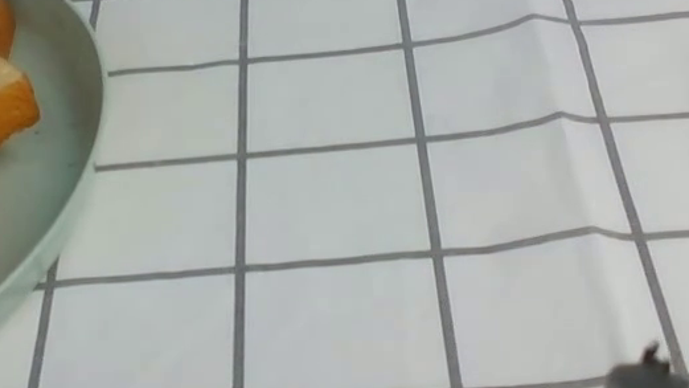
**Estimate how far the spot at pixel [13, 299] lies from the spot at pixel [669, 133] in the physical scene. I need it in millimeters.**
168

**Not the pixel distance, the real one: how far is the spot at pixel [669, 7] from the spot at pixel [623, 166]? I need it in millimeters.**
66

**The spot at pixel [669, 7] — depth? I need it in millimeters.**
347

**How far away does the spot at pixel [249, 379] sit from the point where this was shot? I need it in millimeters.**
268

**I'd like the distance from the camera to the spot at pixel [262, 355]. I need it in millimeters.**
273

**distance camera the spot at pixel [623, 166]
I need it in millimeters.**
306

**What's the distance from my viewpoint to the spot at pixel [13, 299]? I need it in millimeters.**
281

